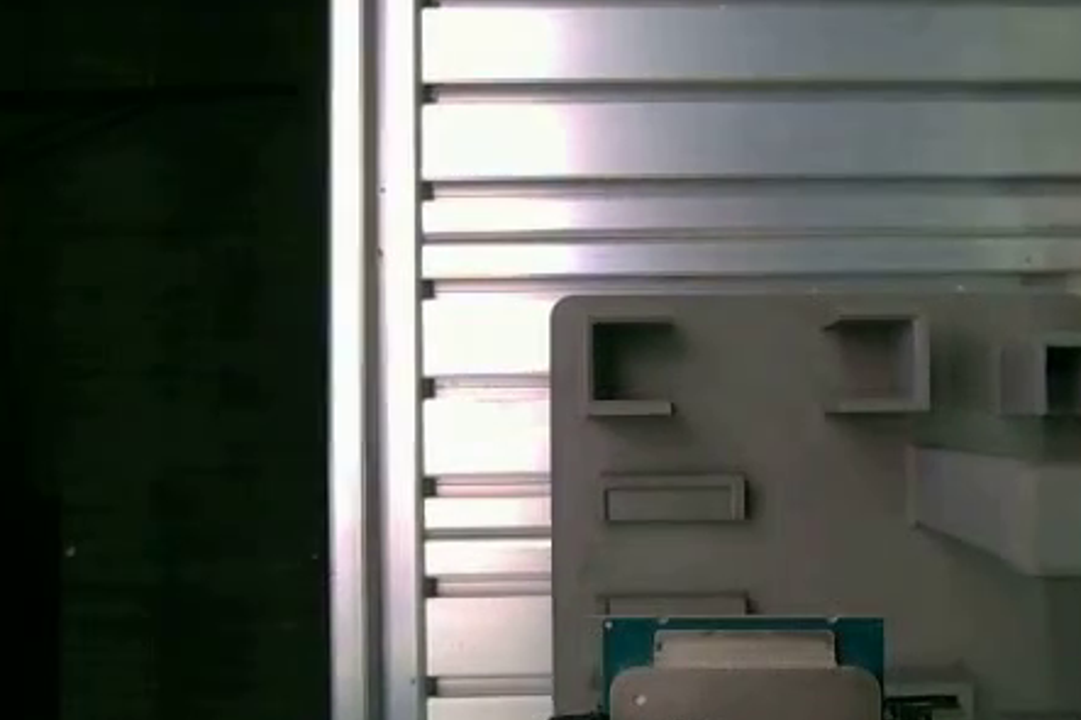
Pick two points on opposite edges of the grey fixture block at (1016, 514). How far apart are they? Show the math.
True span ≈ 2.8 cm
Edges: (1012, 566), (1021, 459)
Apparent span = √((1021 − 1012)² + (566 − 459)²) = 107 px
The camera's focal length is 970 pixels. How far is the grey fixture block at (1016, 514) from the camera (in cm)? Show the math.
Depth = focal length × true span ÷ apparent span = 970 × 2.8 ÷ 107 = 25.4 cm
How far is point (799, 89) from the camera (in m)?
0.398
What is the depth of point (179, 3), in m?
1.224
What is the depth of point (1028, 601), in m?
0.387
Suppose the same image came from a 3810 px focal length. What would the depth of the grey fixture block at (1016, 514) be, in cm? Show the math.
Depth = focal length × true span ÷ apparent span = 3810 × 2.8 ÷ 107 = 99.7 cm
